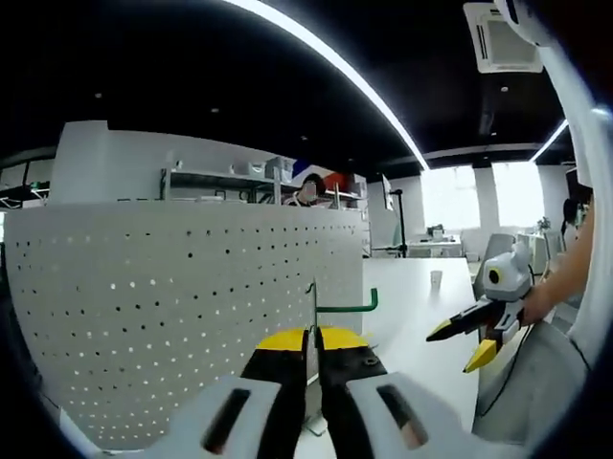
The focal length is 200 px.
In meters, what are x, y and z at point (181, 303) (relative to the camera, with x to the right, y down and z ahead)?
(-0.151, 0.083, 0.195)

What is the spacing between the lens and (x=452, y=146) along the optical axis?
3.623 metres

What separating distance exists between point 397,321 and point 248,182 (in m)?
2.512

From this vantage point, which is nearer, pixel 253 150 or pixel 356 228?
pixel 356 228

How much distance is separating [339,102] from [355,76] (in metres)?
0.939

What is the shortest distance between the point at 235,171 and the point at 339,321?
2961 mm

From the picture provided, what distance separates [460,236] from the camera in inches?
161.80

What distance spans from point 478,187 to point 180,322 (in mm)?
5964

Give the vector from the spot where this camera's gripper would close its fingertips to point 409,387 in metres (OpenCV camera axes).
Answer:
(0.035, 0.000, -0.079)

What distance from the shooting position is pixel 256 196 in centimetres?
309.8

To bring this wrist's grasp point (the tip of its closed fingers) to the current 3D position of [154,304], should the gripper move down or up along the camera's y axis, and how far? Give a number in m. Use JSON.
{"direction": "down", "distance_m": 0.029}

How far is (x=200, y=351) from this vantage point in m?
0.203

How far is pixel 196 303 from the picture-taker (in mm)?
210

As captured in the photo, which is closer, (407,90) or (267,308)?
(267,308)

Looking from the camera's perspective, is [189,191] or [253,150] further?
[253,150]

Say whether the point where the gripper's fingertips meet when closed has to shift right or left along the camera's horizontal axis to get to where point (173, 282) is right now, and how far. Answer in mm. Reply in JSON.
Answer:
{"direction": "left", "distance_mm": 153}

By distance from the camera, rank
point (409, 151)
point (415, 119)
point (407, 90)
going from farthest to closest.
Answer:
point (409, 151), point (415, 119), point (407, 90)

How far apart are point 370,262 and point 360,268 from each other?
140.2 cm

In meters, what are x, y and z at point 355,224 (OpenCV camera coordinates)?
(0.118, -0.024, 0.504)

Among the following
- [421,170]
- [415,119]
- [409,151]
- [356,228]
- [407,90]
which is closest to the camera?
[356,228]

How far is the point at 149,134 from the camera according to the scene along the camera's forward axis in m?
1.828

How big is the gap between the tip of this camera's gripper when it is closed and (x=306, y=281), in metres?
0.238

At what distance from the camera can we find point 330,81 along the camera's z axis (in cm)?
197.2

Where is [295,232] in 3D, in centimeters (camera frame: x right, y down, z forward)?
(-2.3, -0.2, 34.4)

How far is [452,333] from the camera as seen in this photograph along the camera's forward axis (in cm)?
23.2

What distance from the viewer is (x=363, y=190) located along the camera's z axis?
4801 millimetres

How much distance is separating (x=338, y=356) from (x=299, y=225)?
28.8 centimetres
